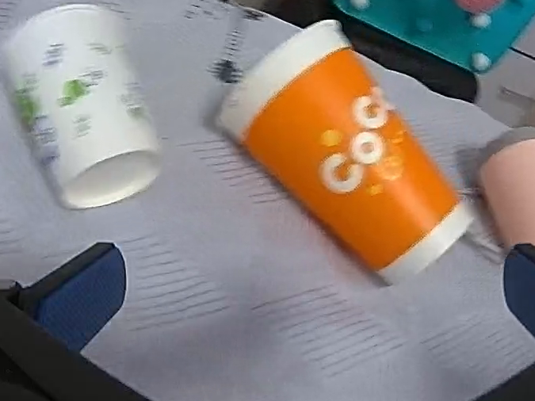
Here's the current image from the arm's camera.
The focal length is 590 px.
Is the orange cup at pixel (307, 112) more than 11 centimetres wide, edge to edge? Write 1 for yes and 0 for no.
0
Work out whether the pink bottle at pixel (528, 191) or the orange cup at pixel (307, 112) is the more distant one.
The pink bottle
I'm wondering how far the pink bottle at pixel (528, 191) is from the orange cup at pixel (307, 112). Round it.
Roughly 18 centimetres
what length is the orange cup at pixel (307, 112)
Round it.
Roughly 14 centimetres
